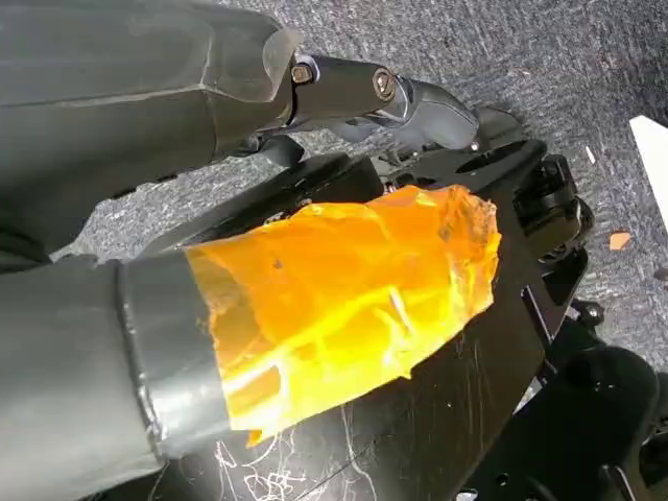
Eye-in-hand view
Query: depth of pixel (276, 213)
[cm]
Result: 13.8 cm
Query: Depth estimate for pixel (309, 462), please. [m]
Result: 0.139 m
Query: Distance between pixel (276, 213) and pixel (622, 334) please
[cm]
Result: 66.3 cm
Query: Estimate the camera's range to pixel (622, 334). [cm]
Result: 61.8 cm
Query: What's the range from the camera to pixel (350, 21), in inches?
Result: 23.0 in
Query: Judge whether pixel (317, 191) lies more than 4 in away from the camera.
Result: Yep
